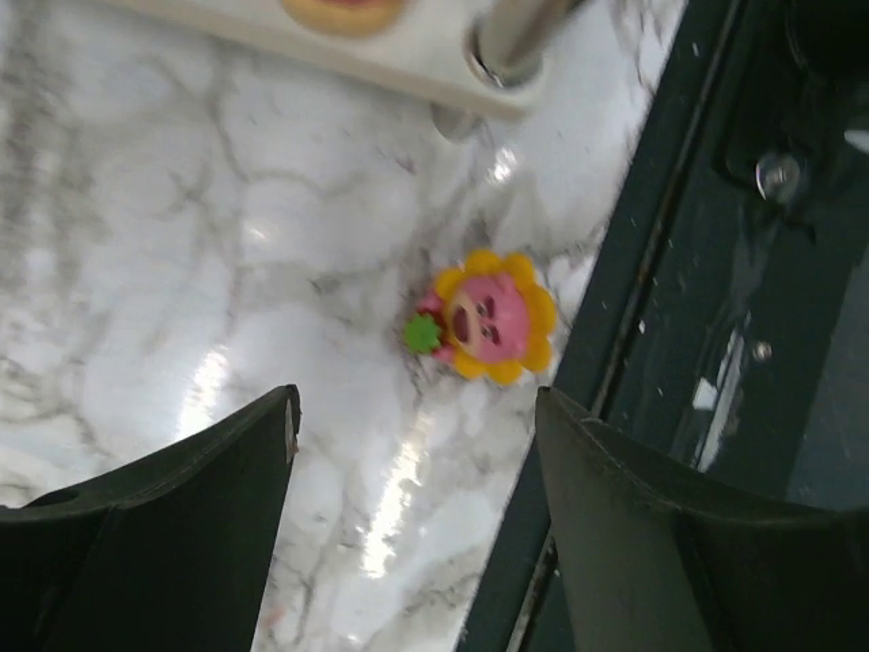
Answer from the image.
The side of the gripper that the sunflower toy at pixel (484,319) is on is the right.
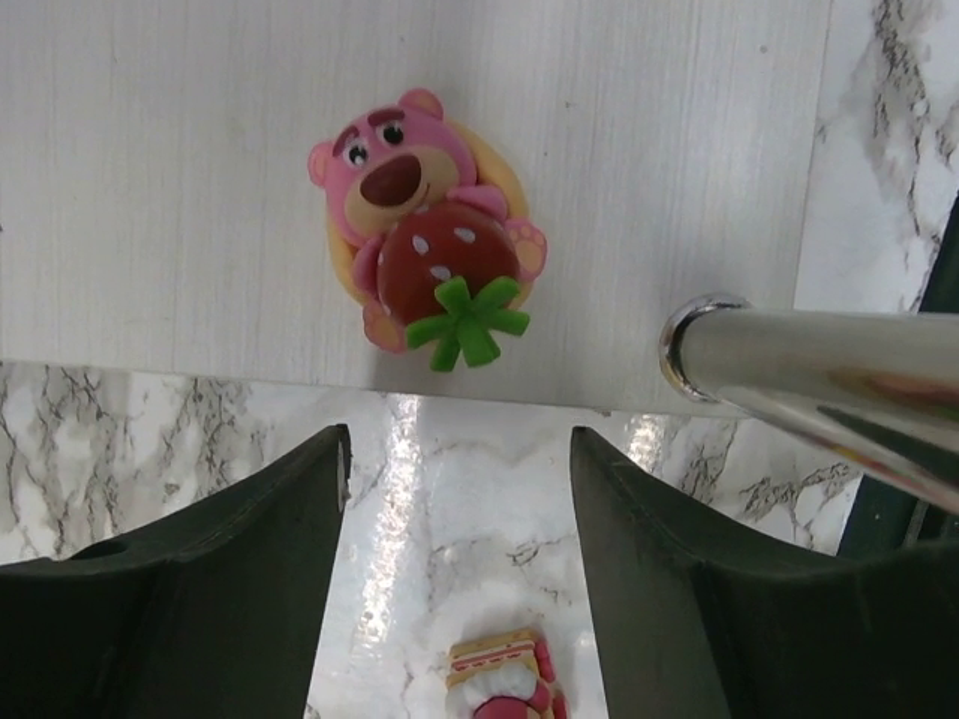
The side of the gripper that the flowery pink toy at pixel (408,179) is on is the left.
